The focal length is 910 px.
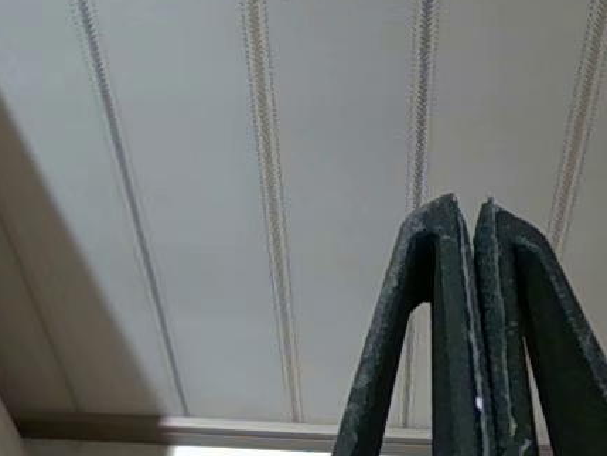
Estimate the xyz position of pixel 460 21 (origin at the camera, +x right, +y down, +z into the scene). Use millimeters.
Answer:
(114, -147, 648)

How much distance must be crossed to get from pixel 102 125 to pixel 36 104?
0.055 m

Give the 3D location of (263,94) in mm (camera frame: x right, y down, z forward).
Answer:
(-29, -105, 723)

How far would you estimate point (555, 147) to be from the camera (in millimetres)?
718

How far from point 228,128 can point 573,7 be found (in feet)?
0.949

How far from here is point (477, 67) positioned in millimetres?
674

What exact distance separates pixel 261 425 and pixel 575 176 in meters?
0.527

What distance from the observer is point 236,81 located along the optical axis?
718 mm

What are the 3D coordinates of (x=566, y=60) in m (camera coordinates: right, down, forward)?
(0.194, -0.123, 0.655)

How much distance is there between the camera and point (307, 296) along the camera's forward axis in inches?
35.63

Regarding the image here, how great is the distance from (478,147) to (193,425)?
551 mm

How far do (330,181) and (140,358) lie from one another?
0.366 m

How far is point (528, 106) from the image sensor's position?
2.275ft

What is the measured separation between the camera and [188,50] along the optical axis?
0.701 metres

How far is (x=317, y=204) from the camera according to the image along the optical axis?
2.647 ft

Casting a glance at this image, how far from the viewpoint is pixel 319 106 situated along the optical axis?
2.377 feet

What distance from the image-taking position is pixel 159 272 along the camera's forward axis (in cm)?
90.5
